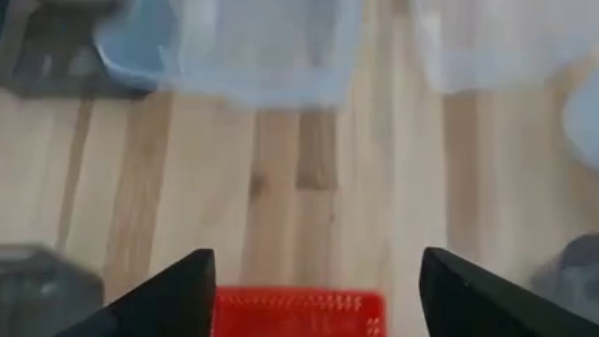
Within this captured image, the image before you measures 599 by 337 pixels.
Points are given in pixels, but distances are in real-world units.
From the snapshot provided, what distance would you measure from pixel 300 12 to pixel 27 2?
330mm

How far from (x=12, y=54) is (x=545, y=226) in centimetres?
57.9

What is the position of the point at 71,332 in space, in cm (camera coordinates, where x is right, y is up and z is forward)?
(-3.3, -2.4, 6.4)

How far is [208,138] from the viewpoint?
1.498 feet

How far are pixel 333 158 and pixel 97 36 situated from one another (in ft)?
1.000

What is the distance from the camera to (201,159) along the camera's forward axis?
45.0 centimetres

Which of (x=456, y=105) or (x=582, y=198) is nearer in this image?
(x=582, y=198)

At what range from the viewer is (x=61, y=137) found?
0.480 metres

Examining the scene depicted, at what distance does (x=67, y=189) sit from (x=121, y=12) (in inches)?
8.34

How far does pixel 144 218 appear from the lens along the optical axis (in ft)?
1.435

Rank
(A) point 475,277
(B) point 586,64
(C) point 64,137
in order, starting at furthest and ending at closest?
(C) point 64,137, (B) point 586,64, (A) point 475,277

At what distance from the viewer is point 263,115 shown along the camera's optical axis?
17.98 inches

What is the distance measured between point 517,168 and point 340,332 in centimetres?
20.7

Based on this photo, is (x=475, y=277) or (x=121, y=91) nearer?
(x=475, y=277)

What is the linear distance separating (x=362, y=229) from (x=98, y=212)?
10.13 inches

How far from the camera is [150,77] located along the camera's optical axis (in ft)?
1.594

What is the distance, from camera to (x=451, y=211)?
40.3 centimetres

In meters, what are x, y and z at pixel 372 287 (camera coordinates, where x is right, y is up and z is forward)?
(0.061, -0.101, 0.390)

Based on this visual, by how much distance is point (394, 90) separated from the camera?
447 millimetres

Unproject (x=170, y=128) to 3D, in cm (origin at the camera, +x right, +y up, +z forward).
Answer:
(-13.2, 4.0, 46.6)

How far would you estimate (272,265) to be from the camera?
40.7 centimetres

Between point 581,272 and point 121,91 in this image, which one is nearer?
point 581,272

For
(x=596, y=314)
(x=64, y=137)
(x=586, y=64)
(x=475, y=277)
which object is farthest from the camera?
(x=64, y=137)
